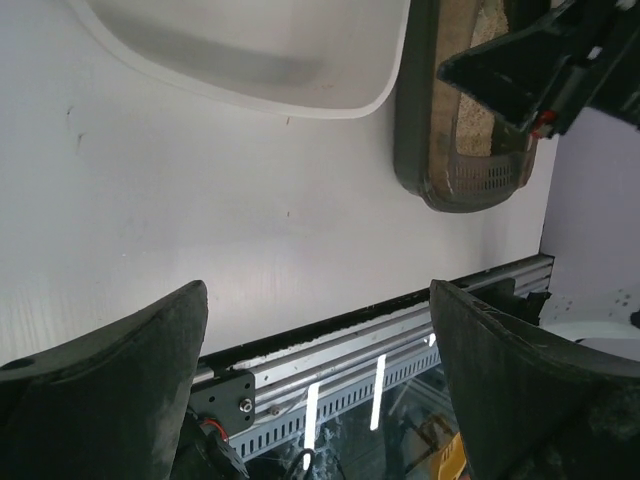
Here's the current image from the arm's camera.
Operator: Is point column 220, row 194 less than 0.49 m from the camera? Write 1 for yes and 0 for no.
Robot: 1
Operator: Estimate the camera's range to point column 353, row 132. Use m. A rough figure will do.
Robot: approx. 0.45 m
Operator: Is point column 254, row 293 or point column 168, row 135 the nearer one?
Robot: point column 168, row 135
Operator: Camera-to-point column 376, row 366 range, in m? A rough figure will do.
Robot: approx. 0.56 m
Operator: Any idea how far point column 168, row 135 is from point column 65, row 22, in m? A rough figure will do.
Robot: approx. 0.10 m
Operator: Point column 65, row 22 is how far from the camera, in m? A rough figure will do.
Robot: approx. 0.26 m
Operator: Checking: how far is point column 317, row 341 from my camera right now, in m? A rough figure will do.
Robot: approx. 0.48 m
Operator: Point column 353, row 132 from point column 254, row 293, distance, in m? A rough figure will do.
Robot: approx. 0.21 m
